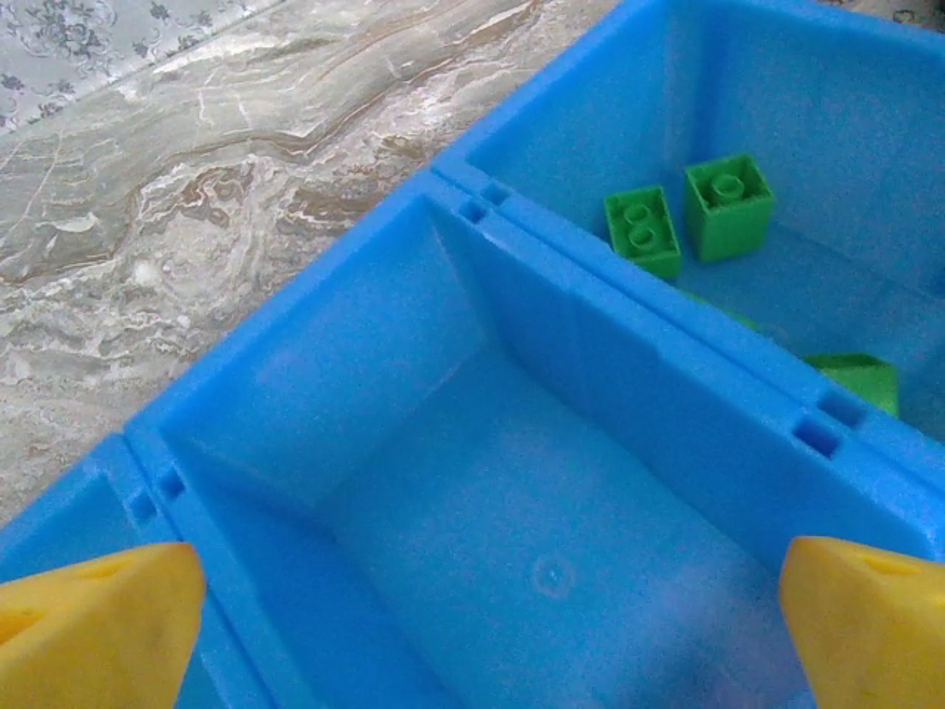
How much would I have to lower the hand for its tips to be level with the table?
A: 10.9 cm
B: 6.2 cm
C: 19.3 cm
C
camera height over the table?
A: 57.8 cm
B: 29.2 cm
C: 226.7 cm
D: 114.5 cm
B
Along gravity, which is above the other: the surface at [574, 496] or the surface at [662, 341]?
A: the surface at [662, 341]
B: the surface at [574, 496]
A
